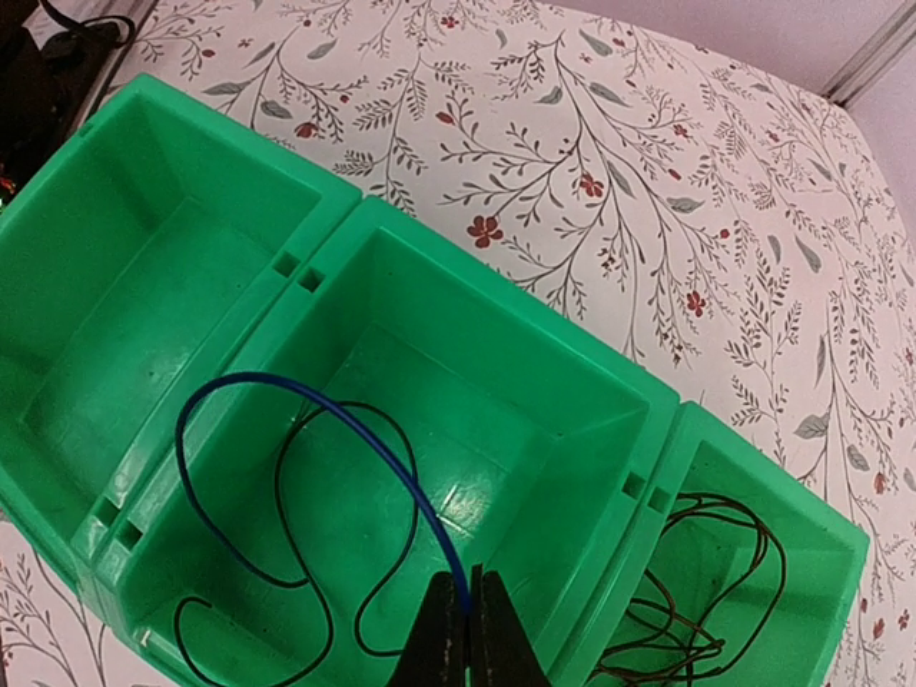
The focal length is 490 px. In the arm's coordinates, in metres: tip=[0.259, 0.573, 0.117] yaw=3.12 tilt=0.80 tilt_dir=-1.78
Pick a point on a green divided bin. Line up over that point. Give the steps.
Green divided bin: pixel (536, 428)
Spot straight below the gripper: (421, 550)
Gap right in the picture ≈ 0.051 m
Gap up in the picture ≈ 0.051 m
Picture right, in the arm's axes = (cos(yaw), sin(yaw)) = (cos(3.12), sin(3.12)) = (-1.000, 0.022)
Picture up, in the arm's axes = (-sin(yaw), cos(yaw)) = (-0.022, -1.000)
Move = gap right × picture right + gap up × picture up = 0.051 × (-1.000, 0.022) + 0.051 × (-0.022, -1.000) = (-0.052, -0.050) m
New position = tip + move = (0.259, 0.573) + (-0.052, -0.050) = (0.207, 0.523) m
Length of the move = √((-0.052)² + (-0.050)²) = 0.072 m
Lined up before moving (within 0.02 m)? 0.072 ≥ 0.02, so no
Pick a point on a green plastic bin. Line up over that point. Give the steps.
Green plastic bin: pixel (702, 557)
Spot straight below the gripper: (421, 550)
Gap right in the picture ≈ 0.138 m
Gap up in the picture ≈ -0.017 m
Picture right, in the arm's axes = (cos(yaw), sin(yaw)) = (cos(3.12), sin(3.12)) = (-1.000, 0.022)
Picture up, in the arm's axes = (-sin(yaw), cos(yaw)) = (-0.022, -1.000)
Move = gap right × picture right + gap up × picture up = 0.138 × (-1.000, 0.022) + (-0.017) × (-0.022, -1.000) = (-0.138, 0.020) m
New position = tip + move = (0.259, 0.573) + (-0.138, 0.020) = (0.121, 0.593) m
Length of the move = √((-0.138)² + 0.020²) = 0.139 m
Lined up before moving (within 0.02 m)? 0.139 ≥ 0.02, so no
